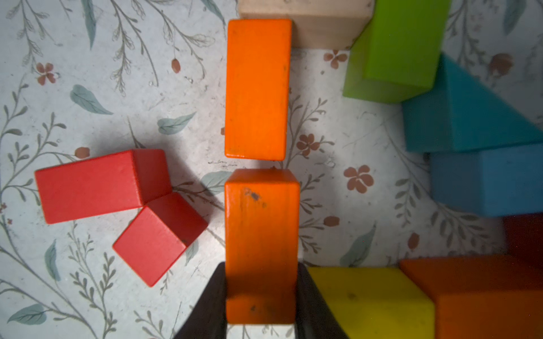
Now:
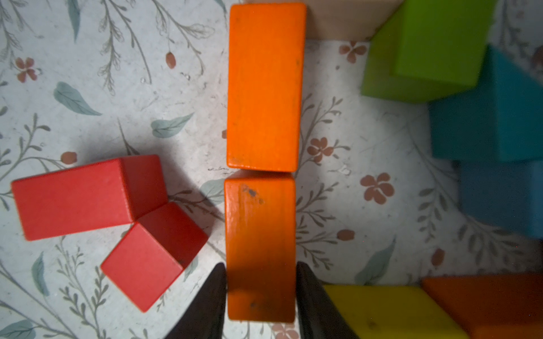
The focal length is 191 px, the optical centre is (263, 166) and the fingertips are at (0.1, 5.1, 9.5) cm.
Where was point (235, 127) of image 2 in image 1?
[232, 122]
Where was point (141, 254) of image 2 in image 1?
[149, 234]
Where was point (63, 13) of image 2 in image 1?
[81, 24]
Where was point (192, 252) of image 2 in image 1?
[194, 235]
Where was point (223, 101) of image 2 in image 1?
[222, 102]
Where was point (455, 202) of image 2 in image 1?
[427, 191]
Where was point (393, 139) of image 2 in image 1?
[372, 135]
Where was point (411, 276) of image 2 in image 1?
[390, 258]
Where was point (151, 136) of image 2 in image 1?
[157, 133]
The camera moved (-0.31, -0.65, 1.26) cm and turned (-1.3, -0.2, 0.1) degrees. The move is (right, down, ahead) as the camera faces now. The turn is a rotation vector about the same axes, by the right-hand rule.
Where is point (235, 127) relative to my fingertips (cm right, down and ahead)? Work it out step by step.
In image 1: (232, 122)
Lens distortion: small, but non-square pixels can throw off triangulation
Depth ≈ 7.6 cm
Right of the camera = (x − centre x) × depth ÷ focal length = (235 − 263) × 7.6 ÷ 191 = -1.1 cm
Down from the camera = (y − centre y) × depth ÷ focal length = (127 − 166) × 7.6 ÷ 191 = -1.6 cm
From the fingertips = (right, down, depth) − fingertips = (-1.1, -1.6, 7.6) − (0.1, 5.1, 9.5) = (-1.2, -6.7, -1.9) cm
Would closing now pinch that exact spot? no
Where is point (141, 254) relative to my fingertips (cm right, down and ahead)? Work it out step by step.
In image 1: (149, 234)
Lens distortion: small
With the camera's turn undone = (149, 234) rotated by (1.3, 0.2, -0.1) degrees = (151, 229)
Parallax in y = 229 − 254 = -25 px
Pixels from centre = 229 − 166 = 63 px
Depth = (focal length × move down − pixels from centre × move ahead) ÷ parallax = (191 × (-0.65) − 63 × 1.26) ÷ (-25) = (-124.15 − 79.38) ÷ (-25) = -203.53 ÷ (-25) = 8.1 cm
Right of the camera ≈ -5.2 cm
Down from the camera ≈ 3.5 cm
From the fingertips = (right, down, depth) − fingertips = (-5.2, 3.5, 8.1) − (0.1, 5.1, 9.5) = (-5.3, -1.6, -1.4) cm
Would closing now pinch that exact spot? no
